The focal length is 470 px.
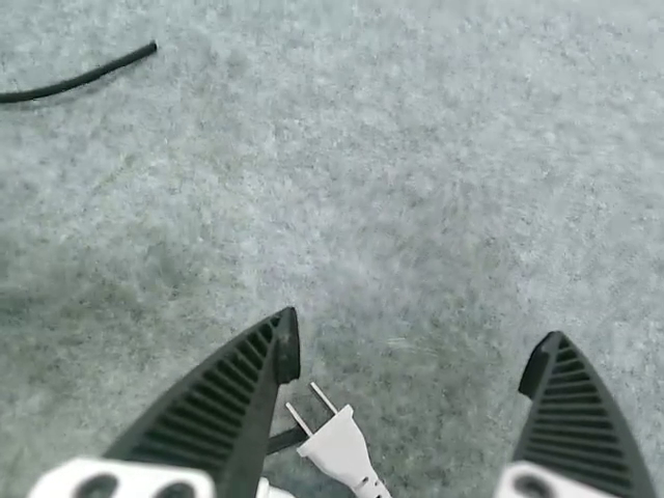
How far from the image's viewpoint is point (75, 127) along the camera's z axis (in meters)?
0.208

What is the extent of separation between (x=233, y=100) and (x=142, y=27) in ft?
0.198

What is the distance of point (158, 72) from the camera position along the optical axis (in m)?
0.227

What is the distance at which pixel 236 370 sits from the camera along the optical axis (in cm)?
10.4

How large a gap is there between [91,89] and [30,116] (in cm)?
2.8

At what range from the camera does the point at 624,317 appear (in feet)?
0.730

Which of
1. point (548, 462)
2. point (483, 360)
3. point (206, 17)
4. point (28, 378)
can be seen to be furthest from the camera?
point (206, 17)

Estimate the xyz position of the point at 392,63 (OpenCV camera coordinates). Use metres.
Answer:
(0.036, -0.099, 0.257)

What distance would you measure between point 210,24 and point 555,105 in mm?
194

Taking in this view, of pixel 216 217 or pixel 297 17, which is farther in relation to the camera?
pixel 297 17

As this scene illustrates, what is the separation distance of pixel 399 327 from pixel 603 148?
6.39 inches

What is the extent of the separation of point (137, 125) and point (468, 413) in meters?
0.190

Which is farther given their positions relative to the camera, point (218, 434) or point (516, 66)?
point (516, 66)

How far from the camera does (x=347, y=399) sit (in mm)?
185

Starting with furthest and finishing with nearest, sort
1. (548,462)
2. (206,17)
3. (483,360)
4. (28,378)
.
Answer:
(206,17), (483,360), (28,378), (548,462)

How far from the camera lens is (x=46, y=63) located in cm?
21.8

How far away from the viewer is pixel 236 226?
204 mm

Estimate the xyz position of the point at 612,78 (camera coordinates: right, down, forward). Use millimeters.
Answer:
(174, -101, 287)

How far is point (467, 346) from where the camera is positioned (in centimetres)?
20.3

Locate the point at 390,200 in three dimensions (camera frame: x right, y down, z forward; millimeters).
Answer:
(30, -21, 224)

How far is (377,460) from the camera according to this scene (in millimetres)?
180

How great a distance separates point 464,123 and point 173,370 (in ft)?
0.611
